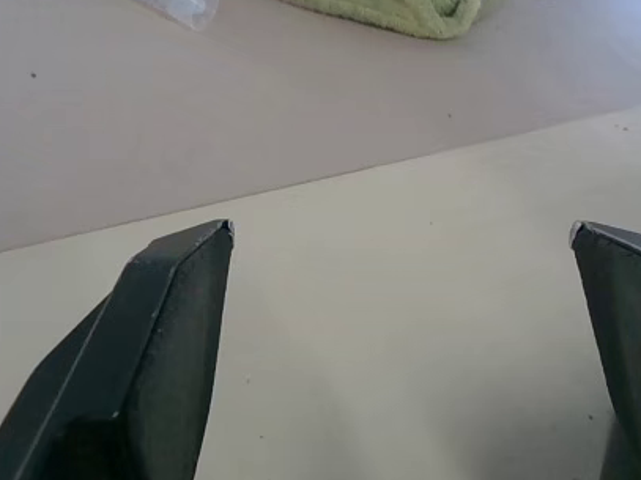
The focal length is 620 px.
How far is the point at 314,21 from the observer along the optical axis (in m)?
0.38

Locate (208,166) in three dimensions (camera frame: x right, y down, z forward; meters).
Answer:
(-0.044, -0.030, 0.250)

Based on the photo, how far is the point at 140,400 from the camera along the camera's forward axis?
6.4 cm

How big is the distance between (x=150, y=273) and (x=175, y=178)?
0.554 feet

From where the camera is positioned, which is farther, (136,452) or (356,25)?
(356,25)

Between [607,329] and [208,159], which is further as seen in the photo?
[208,159]

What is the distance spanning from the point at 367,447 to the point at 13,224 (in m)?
0.13

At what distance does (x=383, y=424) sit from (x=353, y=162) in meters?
0.13

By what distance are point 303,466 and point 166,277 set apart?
0.10 m

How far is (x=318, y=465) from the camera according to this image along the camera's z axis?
0.16 m

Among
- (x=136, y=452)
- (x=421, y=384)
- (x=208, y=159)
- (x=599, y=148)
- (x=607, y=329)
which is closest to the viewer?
(x=136, y=452)

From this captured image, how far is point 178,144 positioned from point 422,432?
0.493 ft

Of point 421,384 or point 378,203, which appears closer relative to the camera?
point 421,384

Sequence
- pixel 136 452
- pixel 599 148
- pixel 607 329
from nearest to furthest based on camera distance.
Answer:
pixel 136 452, pixel 607 329, pixel 599 148

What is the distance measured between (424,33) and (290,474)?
317 mm

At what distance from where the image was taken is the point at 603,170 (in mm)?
334

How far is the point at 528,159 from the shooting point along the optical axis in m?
0.32

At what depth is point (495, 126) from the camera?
34.0 cm

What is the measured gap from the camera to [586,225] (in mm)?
100

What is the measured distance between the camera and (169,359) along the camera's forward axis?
7.1 cm

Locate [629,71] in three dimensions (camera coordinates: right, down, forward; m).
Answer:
(0.243, -0.133, 0.467)

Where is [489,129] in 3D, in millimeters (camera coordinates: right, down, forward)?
(93, -61, 334)

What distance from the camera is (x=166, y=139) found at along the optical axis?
256mm
